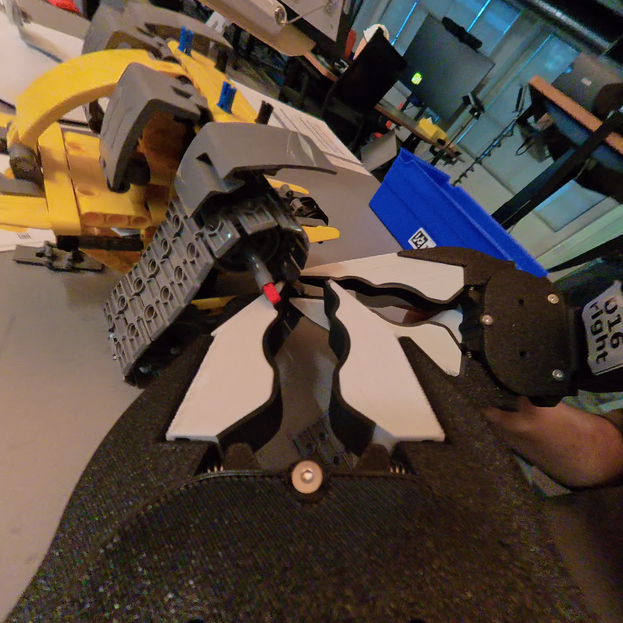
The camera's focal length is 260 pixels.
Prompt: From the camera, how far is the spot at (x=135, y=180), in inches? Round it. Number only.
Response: 4

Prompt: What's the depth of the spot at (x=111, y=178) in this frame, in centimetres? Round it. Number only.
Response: 9

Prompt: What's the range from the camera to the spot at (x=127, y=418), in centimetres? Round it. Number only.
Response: 7

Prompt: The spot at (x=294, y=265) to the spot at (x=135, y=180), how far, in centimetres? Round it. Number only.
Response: 7

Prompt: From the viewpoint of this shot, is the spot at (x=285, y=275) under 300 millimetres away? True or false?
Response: true

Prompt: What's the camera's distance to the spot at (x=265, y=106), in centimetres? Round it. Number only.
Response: 10

